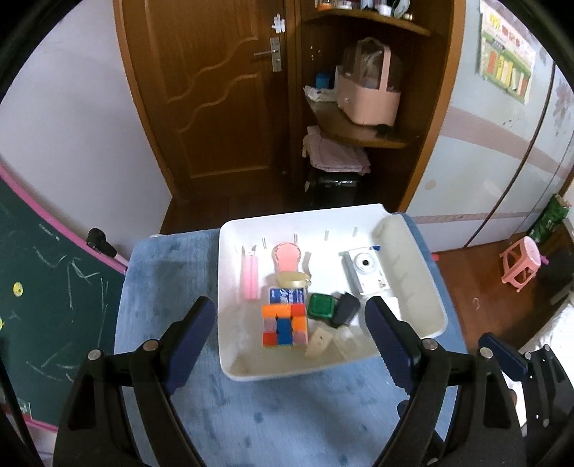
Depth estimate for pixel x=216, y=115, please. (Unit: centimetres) Close to 100.6 centimetres.
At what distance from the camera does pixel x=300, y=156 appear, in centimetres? I'd estimate 124.3 centimetres.
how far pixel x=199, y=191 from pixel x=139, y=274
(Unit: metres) Around 1.129 metres.
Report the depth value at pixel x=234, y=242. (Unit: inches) 14.8 inches.
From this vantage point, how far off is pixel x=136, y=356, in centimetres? I'd say 6.1 centimetres.
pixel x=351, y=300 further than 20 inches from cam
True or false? false
